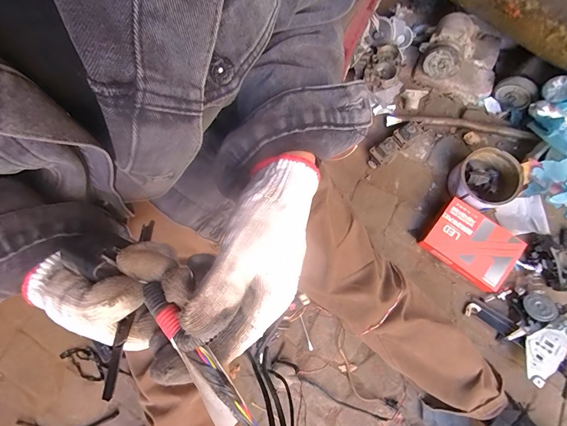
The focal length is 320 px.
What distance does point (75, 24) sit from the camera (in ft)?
0.462

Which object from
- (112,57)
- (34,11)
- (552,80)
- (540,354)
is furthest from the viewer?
(552,80)

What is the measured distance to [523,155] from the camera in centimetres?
89.3

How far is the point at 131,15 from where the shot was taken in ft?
0.504

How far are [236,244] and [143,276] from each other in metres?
0.068

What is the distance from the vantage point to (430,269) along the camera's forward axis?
0.877 meters

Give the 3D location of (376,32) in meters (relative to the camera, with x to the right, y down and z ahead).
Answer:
(0.266, -0.512, 0.922)

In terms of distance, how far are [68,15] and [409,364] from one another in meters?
0.788

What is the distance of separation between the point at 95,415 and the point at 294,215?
3.022 feet

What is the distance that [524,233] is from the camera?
86.1 centimetres

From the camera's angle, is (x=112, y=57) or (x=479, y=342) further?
(x=479, y=342)

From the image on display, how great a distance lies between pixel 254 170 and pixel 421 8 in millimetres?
1076

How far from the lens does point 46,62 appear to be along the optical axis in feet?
0.697

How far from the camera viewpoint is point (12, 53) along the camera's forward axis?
20.1 cm

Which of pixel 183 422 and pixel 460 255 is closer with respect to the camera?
pixel 183 422

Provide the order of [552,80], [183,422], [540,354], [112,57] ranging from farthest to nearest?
[552,80] > [540,354] > [183,422] > [112,57]

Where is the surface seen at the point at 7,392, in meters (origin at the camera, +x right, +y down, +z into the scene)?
(-0.727, 0.471, 0.853)

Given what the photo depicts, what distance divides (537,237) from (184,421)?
93.4cm

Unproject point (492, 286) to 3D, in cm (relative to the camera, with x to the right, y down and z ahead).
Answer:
(52.5, 18.4, 81.5)

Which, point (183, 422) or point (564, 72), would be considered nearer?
point (183, 422)

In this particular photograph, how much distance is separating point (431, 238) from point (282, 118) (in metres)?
0.730

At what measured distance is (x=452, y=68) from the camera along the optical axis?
35.62 inches

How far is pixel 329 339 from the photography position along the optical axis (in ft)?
2.776
